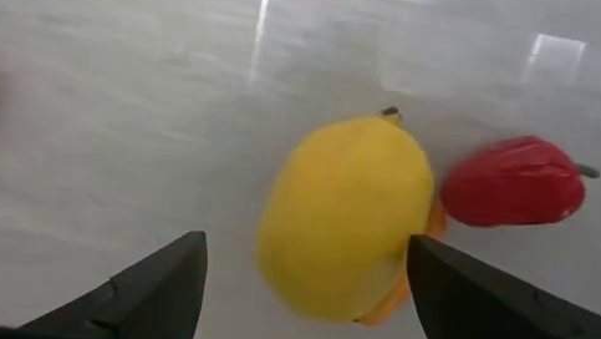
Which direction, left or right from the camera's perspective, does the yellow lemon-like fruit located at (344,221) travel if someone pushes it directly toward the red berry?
Right

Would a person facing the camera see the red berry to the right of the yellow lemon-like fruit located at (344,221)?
No

